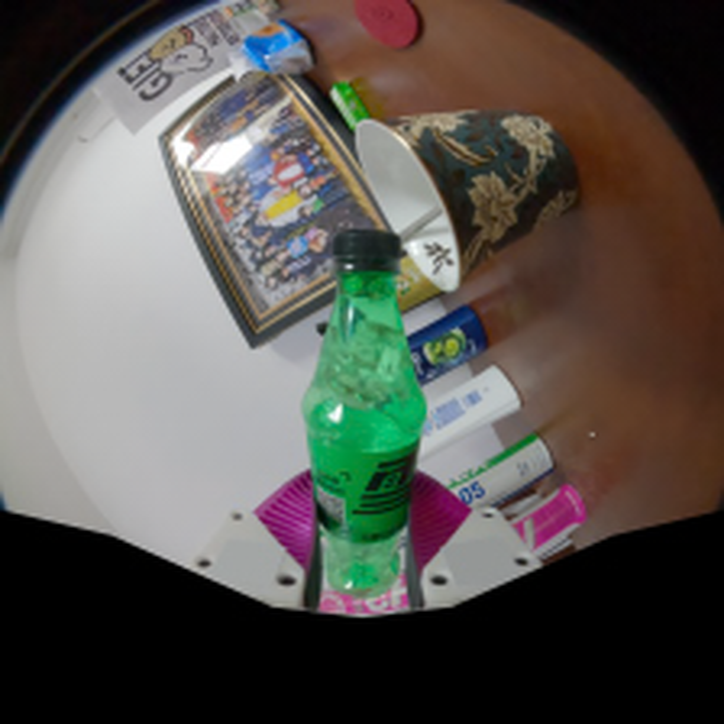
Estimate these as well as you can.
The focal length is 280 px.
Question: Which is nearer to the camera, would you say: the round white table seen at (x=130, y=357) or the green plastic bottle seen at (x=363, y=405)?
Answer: the green plastic bottle

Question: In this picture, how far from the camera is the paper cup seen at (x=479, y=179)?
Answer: 7.9 centimetres

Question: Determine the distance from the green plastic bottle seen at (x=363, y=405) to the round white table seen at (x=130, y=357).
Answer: 78.0 centimetres

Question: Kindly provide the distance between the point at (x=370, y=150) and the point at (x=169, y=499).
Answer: 103.9 centimetres

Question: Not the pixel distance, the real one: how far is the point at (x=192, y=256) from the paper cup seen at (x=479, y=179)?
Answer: 61.3 centimetres

